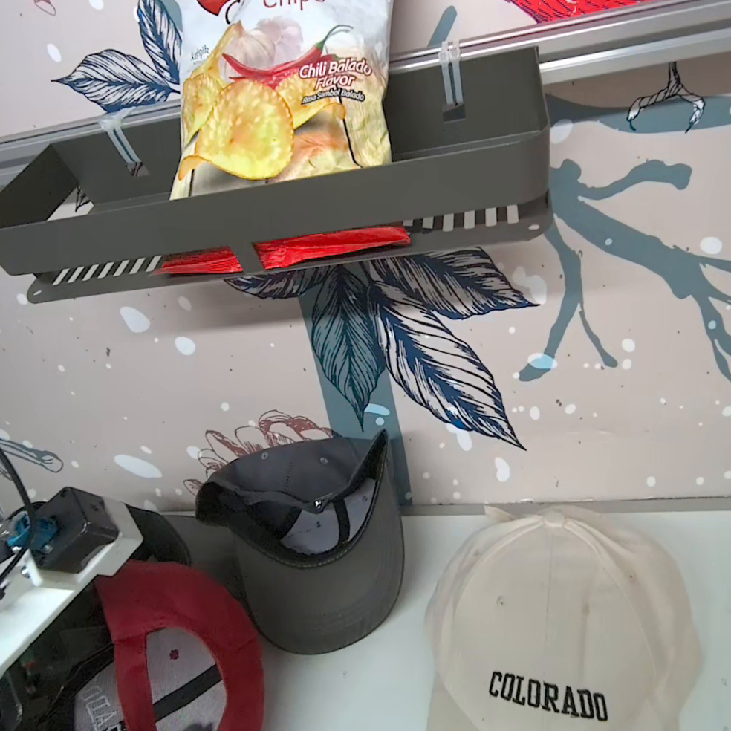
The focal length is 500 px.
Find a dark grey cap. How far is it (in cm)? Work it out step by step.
Pixel: (303, 501)
Opposite edges: (287, 444), (320, 652)
Size in pixels = √((320 − 287)² + (652 − 444)²) = 211 px
Real size ≈ 20.7 cm
Depth = focal length × real size / size in pixels = 500 × 20.7 / 211 = 49.1 cm
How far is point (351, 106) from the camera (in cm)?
31.0
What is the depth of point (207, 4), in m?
0.36
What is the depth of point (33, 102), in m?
0.47
